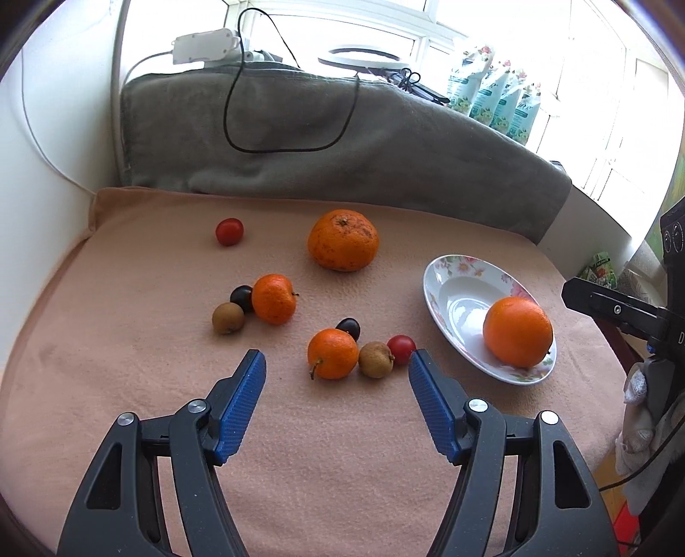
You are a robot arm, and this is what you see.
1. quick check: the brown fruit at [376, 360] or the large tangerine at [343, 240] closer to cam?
The brown fruit is closer to the camera.
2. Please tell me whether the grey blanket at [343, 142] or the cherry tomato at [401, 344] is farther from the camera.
the grey blanket
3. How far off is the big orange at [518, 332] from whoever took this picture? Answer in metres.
Somewhere near 0.188 m.
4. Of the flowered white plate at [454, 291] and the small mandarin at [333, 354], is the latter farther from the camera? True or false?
false
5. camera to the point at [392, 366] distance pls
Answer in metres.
0.204 m or so.
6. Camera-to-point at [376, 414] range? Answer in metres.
The point at [376, 414] sits about 0.171 m away.
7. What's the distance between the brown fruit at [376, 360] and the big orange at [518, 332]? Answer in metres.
Just about 0.131 m.
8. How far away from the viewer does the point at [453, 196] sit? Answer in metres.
It's about 0.385 m away.
